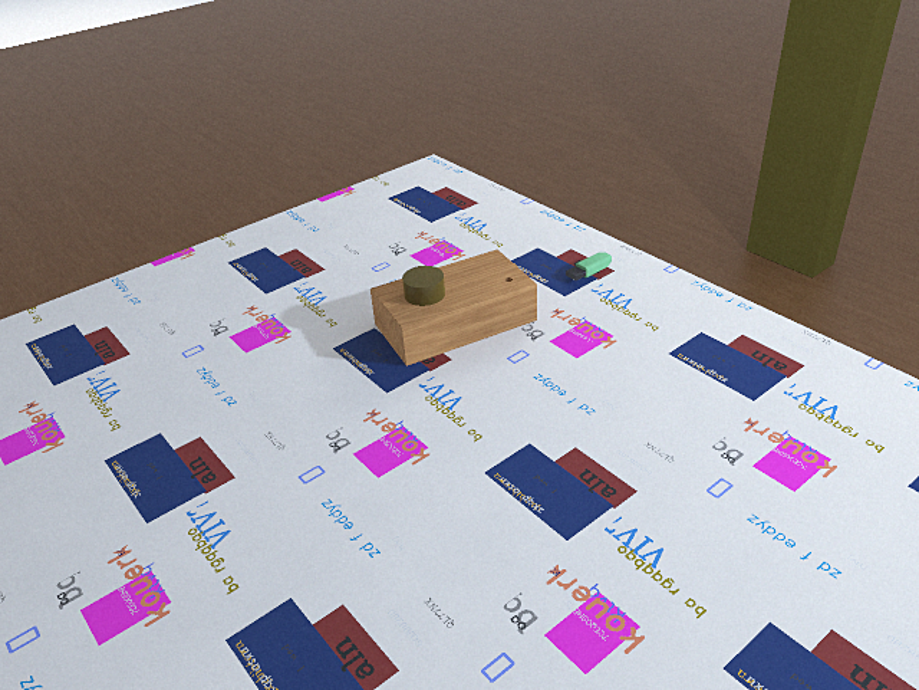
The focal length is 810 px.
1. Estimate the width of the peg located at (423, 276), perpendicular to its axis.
About 3.1 cm
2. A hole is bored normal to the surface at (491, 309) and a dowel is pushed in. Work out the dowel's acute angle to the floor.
About 0°
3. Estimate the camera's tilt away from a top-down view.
About 53°
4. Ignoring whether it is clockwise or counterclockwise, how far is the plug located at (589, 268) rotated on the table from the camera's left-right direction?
About 38°
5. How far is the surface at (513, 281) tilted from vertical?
About 89°
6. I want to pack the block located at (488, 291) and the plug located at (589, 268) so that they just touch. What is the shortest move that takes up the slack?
About 5.2 cm
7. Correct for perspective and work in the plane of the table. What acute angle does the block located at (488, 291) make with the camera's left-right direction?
About 27°
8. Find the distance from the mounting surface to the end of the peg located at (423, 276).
About 1.6 cm
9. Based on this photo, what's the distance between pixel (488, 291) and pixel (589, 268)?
About 11.0 cm
